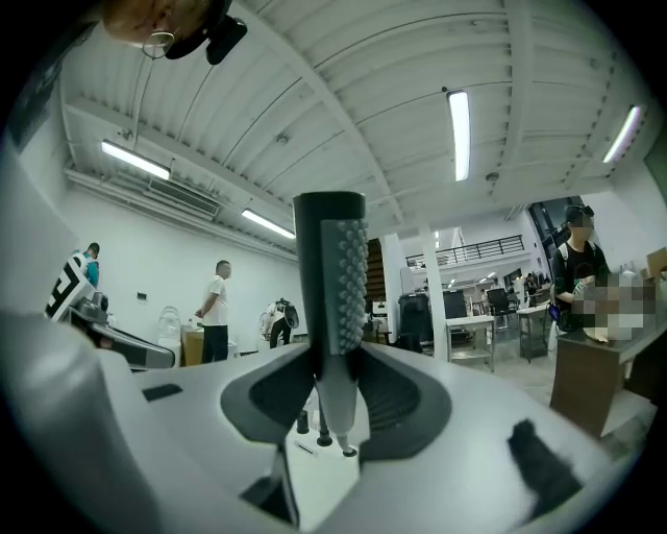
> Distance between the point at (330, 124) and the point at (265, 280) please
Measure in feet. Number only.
12
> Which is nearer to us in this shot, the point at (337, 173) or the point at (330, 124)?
point at (330, 124)
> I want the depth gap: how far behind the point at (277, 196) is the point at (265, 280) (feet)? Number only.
5
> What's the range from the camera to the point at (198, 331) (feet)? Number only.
6
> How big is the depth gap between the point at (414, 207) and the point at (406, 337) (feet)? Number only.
3
